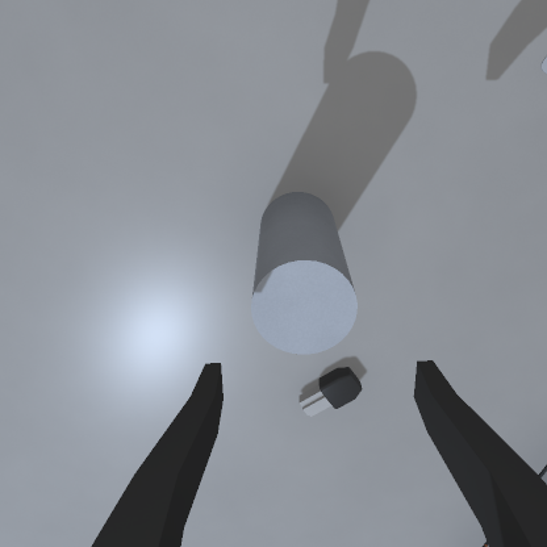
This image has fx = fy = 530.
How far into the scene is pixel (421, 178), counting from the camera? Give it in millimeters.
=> 254 mm
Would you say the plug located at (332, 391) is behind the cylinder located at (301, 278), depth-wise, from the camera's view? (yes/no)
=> yes
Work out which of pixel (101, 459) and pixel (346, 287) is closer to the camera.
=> pixel (346, 287)
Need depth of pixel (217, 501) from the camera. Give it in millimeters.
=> 340 mm
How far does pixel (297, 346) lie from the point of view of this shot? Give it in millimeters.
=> 192 mm
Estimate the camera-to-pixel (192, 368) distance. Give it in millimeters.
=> 300 mm
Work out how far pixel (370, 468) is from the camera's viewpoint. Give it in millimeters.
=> 327 mm
